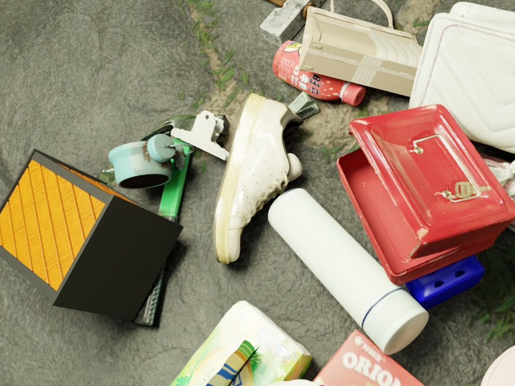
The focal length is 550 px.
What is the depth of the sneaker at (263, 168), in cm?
74.4
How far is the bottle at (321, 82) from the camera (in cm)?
78.9
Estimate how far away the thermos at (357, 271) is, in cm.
65.1
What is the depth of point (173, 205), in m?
0.77
